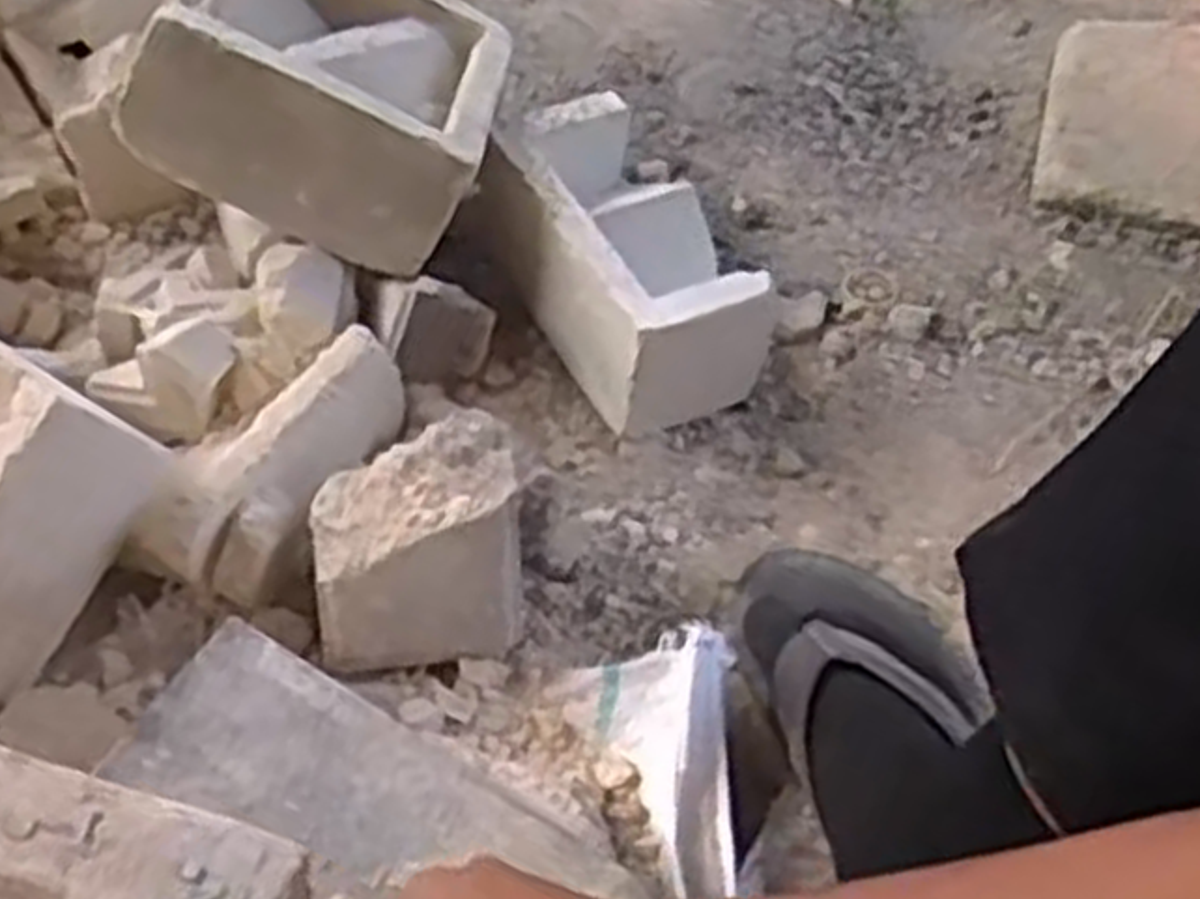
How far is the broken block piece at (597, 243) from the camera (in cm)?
93.1
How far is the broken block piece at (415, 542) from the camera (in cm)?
78.3
